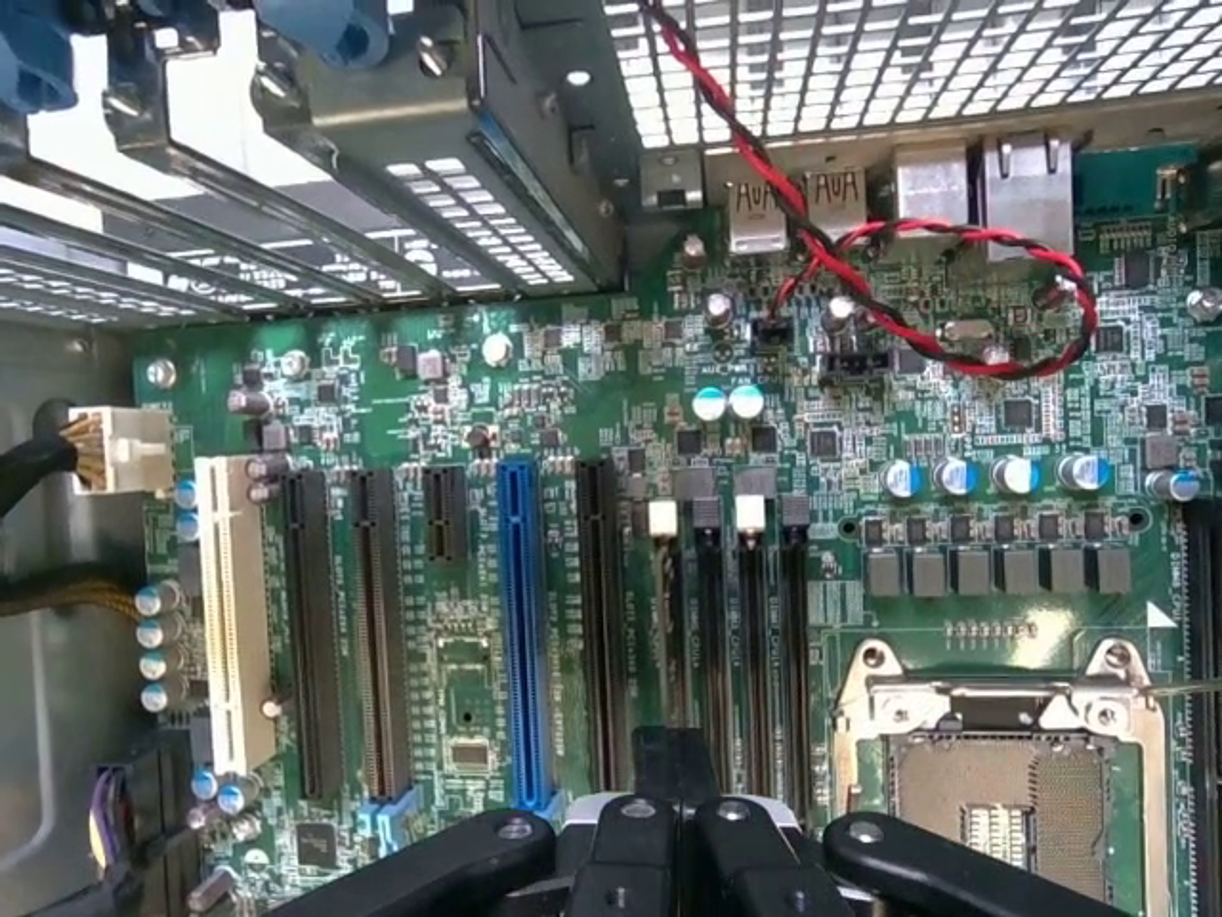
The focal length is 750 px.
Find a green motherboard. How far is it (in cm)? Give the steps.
Position in the image: (548, 535)
Edge pixels: (256, 532), (1192, 532)
Apparent size = 1192 - 256 = 936 px
Physical size ~ 24.1 cm
Depth = focal length * physical size / apparent size = 750 * 24.1 / 936 = 19.3 cm
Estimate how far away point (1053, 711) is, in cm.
18.2
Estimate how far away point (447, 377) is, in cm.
20.4
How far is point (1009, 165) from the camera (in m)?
0.152
